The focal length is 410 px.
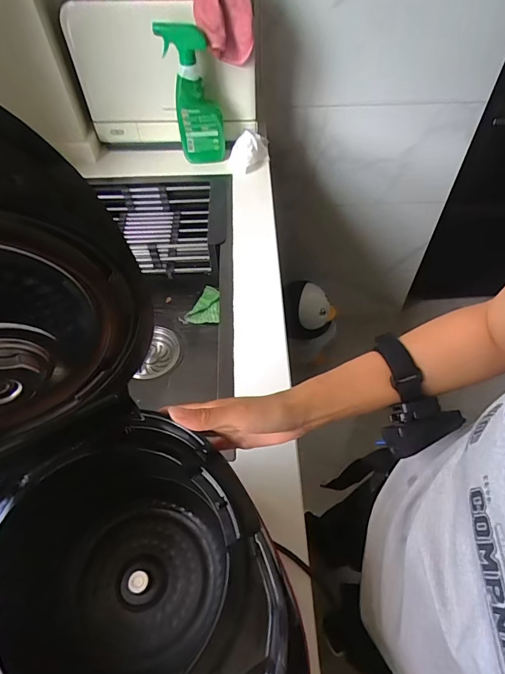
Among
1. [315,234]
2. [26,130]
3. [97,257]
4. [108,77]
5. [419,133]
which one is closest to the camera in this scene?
[26,130]

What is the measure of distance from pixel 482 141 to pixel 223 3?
86.5cm

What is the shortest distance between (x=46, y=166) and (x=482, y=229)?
162.6cm

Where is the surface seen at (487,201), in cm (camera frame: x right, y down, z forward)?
(80.8, -46.1, 140.4)

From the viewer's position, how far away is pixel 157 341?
0.952m

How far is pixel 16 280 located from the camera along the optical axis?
0.851ft

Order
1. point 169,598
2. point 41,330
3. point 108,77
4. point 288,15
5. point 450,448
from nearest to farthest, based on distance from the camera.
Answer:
point 41,330, point 450,448, point 169,598, point 108,77, point 288,15

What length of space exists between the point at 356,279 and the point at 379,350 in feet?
4.438

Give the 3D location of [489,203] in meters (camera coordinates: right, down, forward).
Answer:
(0.820, -0.457, 1.410)

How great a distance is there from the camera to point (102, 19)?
32.16 inches

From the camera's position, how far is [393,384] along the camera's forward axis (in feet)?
1.204

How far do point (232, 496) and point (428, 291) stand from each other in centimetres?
159.9

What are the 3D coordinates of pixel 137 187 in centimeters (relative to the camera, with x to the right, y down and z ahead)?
(-25.4, -32.9, 94.1)

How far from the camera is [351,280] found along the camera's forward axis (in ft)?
5.512

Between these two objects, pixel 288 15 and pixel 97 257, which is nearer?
pixel 97 257

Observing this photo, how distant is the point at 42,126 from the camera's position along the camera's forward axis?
945 mm

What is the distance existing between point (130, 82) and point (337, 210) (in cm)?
74.8

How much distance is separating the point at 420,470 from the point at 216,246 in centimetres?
58.0

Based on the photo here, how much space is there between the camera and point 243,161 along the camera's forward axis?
0.961m

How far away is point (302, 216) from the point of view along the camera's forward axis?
55.91 inches

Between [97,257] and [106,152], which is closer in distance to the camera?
[97,257]

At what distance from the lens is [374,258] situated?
158.7 cm
